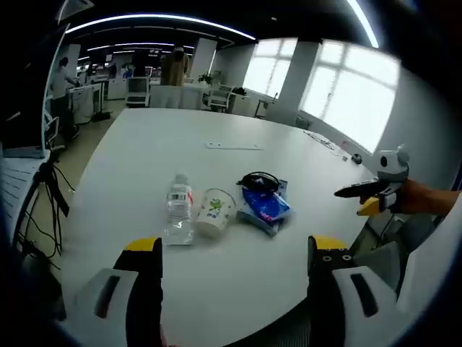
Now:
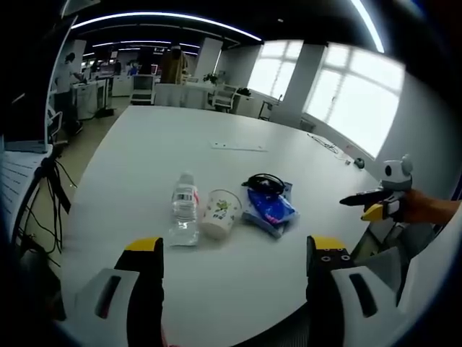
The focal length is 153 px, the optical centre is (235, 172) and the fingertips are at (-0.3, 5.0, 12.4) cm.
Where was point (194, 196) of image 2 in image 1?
[188, 196]
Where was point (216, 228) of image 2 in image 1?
[210, 226]
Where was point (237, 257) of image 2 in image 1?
[232, 256]
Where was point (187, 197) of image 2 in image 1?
[181, 197]
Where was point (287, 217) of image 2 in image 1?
[282, 215]
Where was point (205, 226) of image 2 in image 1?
[199, 225]
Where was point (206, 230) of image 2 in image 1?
[201, 229]
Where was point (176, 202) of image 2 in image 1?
[171, 202]
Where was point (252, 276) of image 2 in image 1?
[248, 274]
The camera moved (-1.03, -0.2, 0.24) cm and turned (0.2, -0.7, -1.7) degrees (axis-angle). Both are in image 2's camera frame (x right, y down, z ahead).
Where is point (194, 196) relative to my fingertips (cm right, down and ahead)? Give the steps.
Same point in image 1: (188, 196)
Lens distortion: small
Without the rotation = (188, 196) rotated by (-0.2, 0.7, 1.7) degrees = (189, 195)
Disparity in x = 189 - 194 = -5 px, too small to triangulate
Depth ~ 28.3 cm
Right of the camera ~ -7.9 cm
Down from the camera ~ 4.7 cm
From the fingertips = (right, down, depth) - fingertips = (-7.9, 4.7, 28.3) - (-0.3, 5.0, 12.4) = (-7.6, -0.3, 15.9) cm
Would the fingertips close on that exact spot? no
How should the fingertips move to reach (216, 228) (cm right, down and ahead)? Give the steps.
Same point in image 1: (210, 226)
Lens distortion: small
Without the rotation = (210, 226) rotated by (-0.2, 0.7, 1.7) degrees = (210, 226)
Disparity in x = 210 - 216 = -6 px, too small to triangulate
Depth ~ 25.1 cm
Right of the camera ~ -3.4 cm
Down from the camera ~ 9.7 cm
From the fingertips = (right, down, depth) - fingertips = (-3.4, 9.7, 25.1) - (-0.3, 5.0, 12.4) = (-3.1, 4.7, 12.7) cm
Would the fingertips close on that exact spot? no
